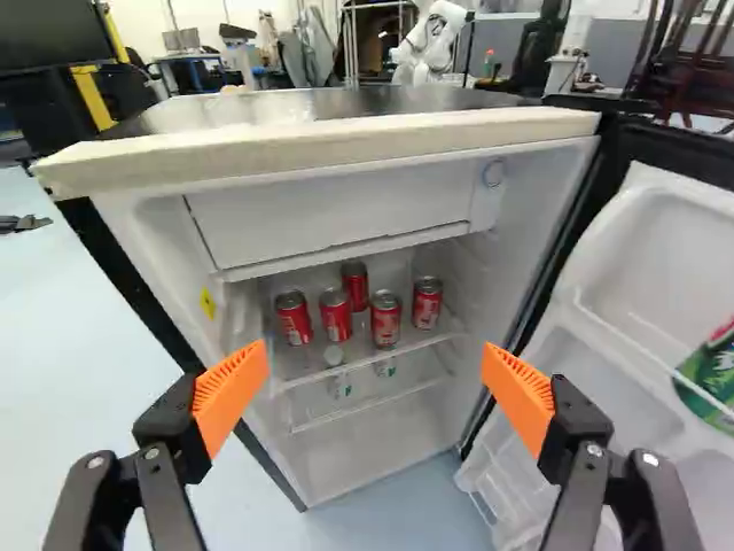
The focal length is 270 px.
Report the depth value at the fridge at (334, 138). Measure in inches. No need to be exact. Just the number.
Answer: 8
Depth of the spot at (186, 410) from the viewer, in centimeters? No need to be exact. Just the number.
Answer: 11
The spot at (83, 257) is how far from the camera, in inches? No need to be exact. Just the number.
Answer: 58
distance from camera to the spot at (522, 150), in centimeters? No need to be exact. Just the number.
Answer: 25
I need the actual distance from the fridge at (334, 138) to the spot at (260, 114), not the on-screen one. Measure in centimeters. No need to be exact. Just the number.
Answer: 10
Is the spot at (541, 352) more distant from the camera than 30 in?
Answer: No
